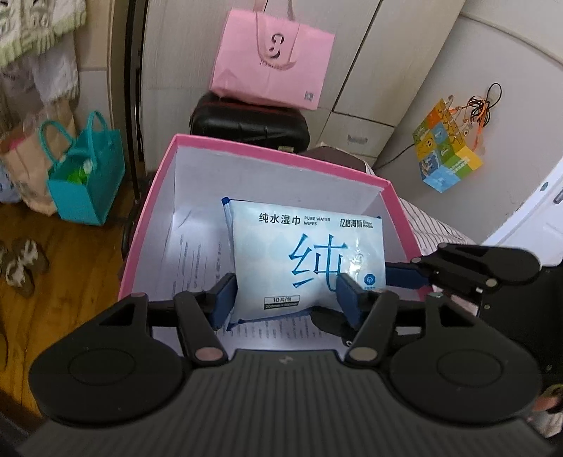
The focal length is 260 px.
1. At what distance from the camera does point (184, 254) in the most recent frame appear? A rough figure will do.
0.24 m.
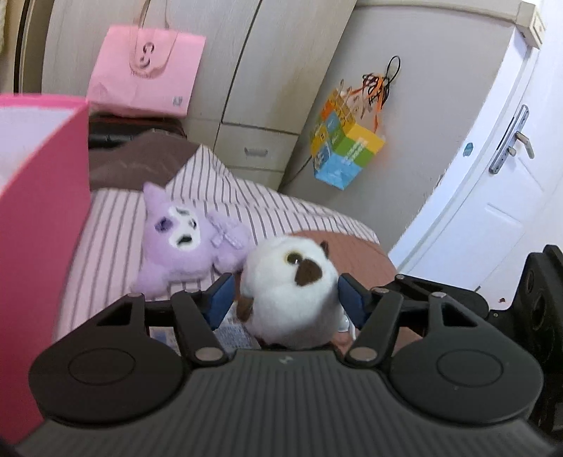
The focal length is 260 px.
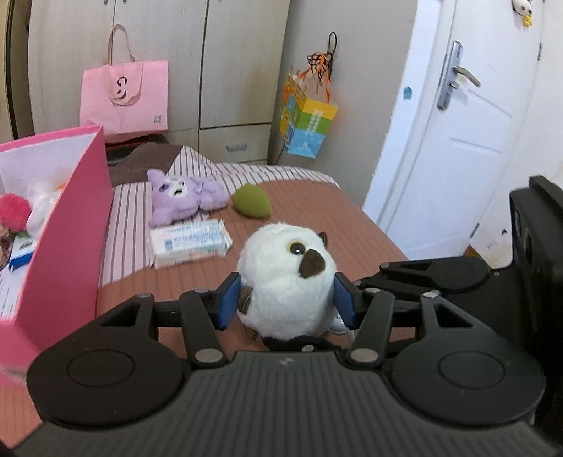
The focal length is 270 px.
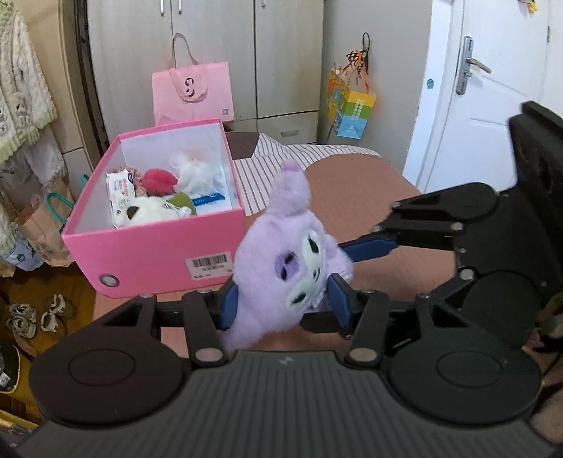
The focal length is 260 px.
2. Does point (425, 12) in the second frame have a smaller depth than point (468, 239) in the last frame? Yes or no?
No.
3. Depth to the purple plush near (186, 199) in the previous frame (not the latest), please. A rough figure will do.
0.30 m.
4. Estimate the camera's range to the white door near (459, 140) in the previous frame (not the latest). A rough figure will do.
0.71 m.
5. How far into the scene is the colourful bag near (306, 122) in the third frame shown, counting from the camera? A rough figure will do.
0.74 m.
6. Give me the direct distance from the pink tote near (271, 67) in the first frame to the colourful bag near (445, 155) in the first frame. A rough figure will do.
0.57 m.
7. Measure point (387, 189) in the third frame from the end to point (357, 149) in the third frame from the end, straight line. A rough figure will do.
0.13 m.
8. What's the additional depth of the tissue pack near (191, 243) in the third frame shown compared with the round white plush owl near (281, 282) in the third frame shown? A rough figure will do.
0.12 m.
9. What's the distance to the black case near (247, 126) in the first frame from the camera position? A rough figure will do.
0.68 m.
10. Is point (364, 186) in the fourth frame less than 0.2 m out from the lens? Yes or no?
No.
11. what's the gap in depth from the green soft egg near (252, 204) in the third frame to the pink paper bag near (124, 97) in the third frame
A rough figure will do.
0.34 m.
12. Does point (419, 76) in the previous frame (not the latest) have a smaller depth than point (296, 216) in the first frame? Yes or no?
No.
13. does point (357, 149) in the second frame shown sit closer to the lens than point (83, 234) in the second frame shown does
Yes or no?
No.
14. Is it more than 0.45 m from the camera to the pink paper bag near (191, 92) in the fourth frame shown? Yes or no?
Yes.
